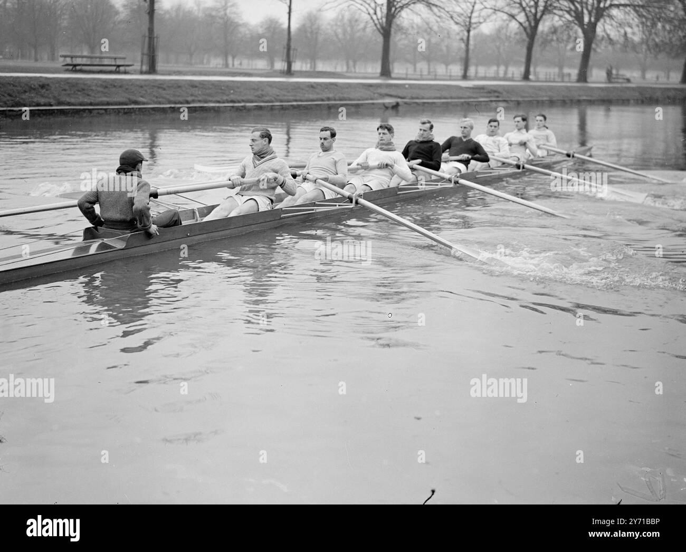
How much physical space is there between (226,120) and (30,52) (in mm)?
26513

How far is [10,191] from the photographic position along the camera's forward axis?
40.8ft

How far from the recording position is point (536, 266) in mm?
9297

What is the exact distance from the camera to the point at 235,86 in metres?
32.8

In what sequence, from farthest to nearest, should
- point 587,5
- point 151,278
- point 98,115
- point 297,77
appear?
point 587,5
point 297,77
point 98,115
point 151,278

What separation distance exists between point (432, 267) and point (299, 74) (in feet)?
134

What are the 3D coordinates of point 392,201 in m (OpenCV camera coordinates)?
(0.86, -1.30, 13.20)

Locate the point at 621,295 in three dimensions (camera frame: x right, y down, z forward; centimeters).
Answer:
(305, 21, 830)

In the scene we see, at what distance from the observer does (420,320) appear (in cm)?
746

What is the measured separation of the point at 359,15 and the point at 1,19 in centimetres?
4103

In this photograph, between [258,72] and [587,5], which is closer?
[258,72]

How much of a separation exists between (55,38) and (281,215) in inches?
1564

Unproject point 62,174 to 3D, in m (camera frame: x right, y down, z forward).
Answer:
(-5.29, -1.91, 14.31)

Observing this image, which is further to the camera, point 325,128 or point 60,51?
point 60,51

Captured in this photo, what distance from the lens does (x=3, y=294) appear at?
24.4 ft

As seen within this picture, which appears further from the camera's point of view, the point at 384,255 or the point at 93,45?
the point at 93,45

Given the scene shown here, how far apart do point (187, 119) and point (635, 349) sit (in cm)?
2207

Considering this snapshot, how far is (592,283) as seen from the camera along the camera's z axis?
8.70 meters

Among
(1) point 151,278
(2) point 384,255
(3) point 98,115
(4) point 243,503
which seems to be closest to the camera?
(4) point 243,503

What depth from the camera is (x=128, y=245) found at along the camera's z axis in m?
8.61

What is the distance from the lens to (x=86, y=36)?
4662 centimetres

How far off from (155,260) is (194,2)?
71.6m

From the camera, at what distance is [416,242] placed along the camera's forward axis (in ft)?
34.8
